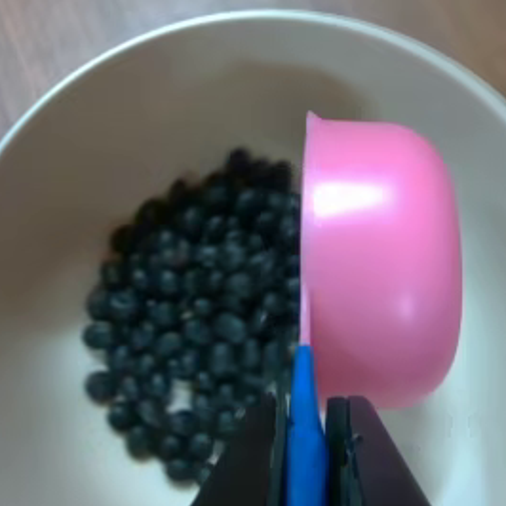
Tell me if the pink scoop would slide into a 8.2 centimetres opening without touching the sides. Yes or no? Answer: yes
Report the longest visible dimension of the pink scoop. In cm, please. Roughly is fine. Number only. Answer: 6
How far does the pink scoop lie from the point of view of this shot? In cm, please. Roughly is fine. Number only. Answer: 13
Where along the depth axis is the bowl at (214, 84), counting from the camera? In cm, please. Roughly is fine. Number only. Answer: 19
